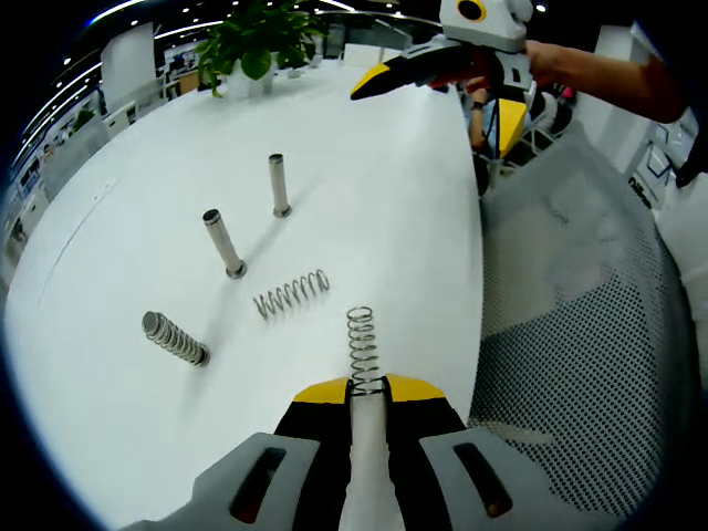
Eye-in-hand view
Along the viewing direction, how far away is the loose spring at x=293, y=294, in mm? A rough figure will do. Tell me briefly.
Depth: 158 millimeters.
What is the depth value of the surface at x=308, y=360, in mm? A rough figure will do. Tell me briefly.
139 millimeters or so.
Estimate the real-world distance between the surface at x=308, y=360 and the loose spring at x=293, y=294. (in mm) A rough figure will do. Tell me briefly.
Approximately 46 millimeters.
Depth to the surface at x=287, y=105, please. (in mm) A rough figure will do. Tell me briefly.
403 millimeters, roughly.
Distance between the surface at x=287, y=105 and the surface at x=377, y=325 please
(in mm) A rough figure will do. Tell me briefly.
499 millimeters or so.
